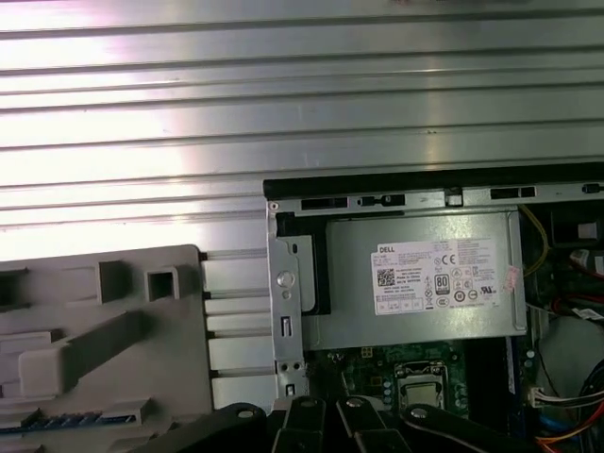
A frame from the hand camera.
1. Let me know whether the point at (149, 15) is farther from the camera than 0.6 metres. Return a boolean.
false
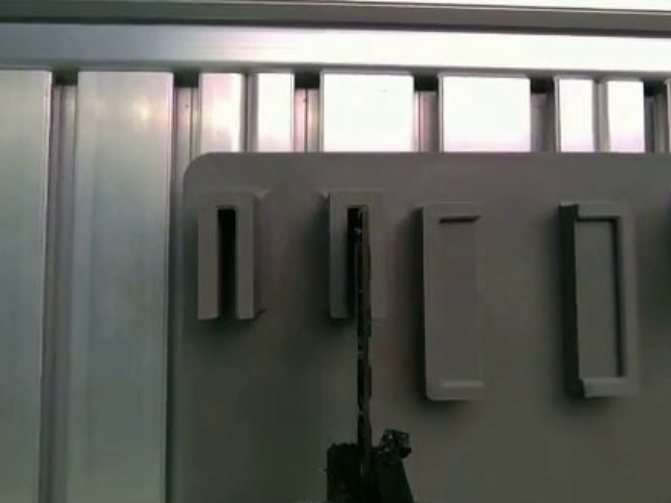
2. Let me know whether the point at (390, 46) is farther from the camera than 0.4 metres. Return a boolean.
false
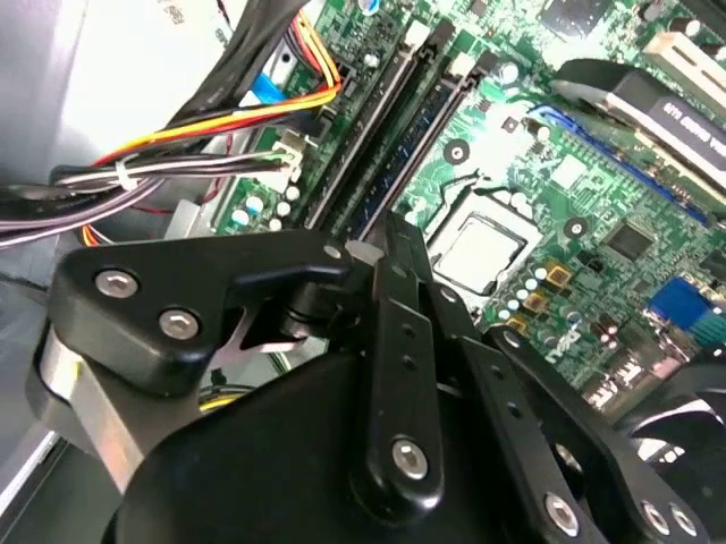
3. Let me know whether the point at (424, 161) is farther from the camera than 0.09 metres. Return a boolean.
true
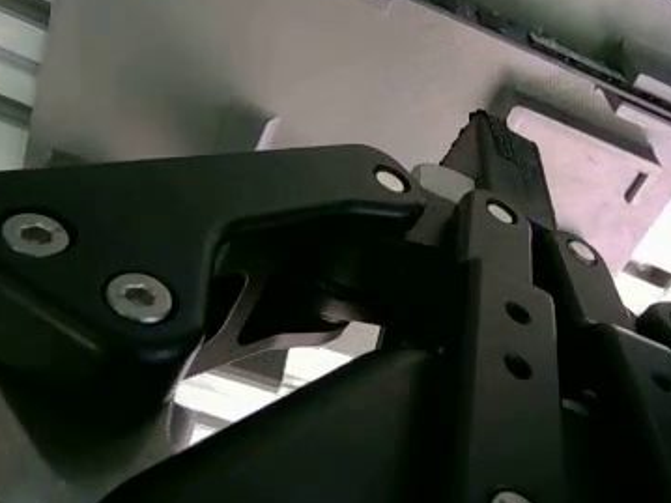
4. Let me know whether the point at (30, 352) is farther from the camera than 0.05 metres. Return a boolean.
true
